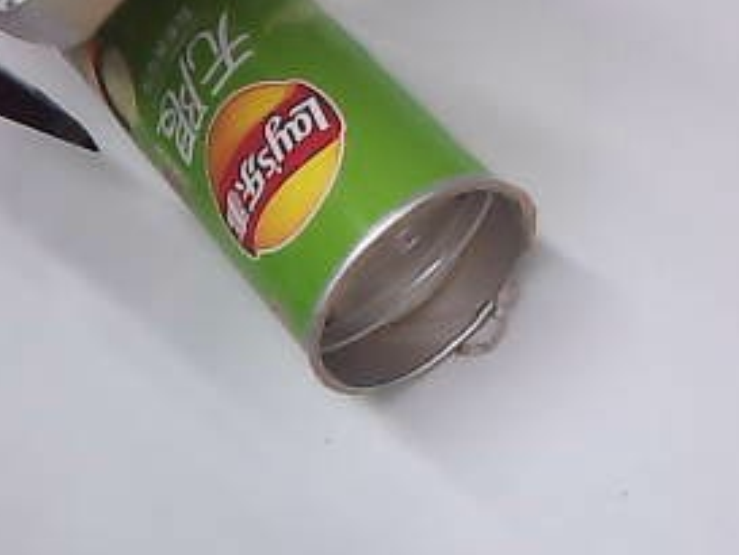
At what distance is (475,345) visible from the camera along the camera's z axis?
1.107ft

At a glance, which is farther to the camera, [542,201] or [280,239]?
[542,201]

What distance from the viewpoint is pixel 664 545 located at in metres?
0.300

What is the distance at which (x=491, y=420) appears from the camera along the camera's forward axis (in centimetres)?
32.8

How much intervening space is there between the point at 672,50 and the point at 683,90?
14 mm

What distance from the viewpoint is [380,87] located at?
0.310 m

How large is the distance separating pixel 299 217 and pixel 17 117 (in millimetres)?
108

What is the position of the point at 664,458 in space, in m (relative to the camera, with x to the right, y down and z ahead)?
(0.074, 0.046, 0.308)

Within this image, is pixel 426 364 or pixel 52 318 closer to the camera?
pixel 426 364

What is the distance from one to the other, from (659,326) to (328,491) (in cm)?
9.9

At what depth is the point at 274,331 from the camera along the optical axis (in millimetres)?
363

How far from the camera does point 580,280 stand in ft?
1.102

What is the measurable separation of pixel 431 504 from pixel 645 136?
0.118 m

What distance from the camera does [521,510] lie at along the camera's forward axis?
31.6cm

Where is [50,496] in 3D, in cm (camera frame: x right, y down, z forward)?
(-9.7, 6.6, 36.8)

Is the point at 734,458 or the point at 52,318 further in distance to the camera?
the point at 52,318

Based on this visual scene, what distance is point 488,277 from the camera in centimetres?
32.7

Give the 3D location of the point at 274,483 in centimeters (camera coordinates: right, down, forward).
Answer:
(-2.7, 5.8, 34.3)

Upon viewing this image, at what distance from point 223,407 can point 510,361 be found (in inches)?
3.41

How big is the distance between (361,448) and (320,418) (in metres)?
0.016

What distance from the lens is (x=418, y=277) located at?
0.321m
